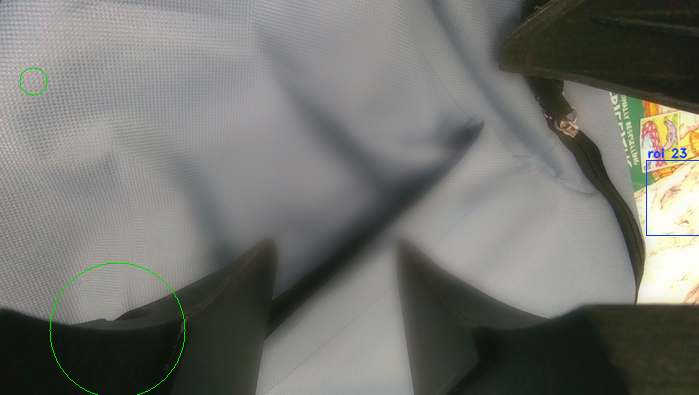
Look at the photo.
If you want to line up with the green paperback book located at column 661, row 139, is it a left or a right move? right
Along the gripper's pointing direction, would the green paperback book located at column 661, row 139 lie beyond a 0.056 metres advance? Yes
